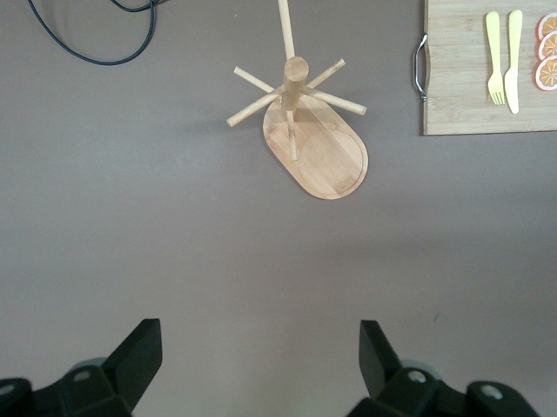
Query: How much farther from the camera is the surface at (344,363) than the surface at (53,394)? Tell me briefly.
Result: by 57.7 centimeters
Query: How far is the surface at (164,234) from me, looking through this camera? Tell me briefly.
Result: About 64.2 centimeters from the camera.
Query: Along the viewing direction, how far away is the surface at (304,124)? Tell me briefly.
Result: 61.0 centimeters from the camera.
